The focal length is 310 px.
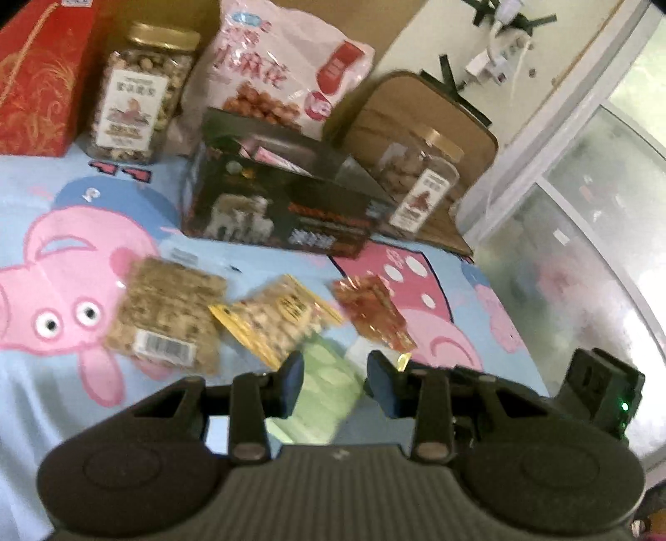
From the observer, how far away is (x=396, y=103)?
43.7 centimetres

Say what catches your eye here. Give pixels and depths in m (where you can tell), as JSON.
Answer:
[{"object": "pink snack bag", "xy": [287, 70], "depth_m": 0.301}, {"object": "cartoon-print sheet", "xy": [63, 233]}, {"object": "frosted window", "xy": [583, 266]}]

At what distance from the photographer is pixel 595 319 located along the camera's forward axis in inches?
18.07

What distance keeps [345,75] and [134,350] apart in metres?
0.414

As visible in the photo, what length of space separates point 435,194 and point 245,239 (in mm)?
282

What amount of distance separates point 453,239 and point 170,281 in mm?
568

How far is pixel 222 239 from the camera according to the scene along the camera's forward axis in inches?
10.08

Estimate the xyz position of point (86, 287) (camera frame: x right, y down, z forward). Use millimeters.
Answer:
(-170, 1, 155)

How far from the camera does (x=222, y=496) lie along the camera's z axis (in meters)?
0.045

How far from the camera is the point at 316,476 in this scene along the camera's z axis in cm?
5.2

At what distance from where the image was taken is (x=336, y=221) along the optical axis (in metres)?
0.297

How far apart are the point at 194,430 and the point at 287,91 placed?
366mm

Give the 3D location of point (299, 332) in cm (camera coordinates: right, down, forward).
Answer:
(-2.9, 3.2, 21.2)

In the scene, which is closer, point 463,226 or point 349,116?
point 349,116

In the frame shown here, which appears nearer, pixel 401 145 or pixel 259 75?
pixel 259 75

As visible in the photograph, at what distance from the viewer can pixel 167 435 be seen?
0.196 ft

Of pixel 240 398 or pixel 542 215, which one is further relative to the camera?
pixel 542 215

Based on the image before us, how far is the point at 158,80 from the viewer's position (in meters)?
0.209
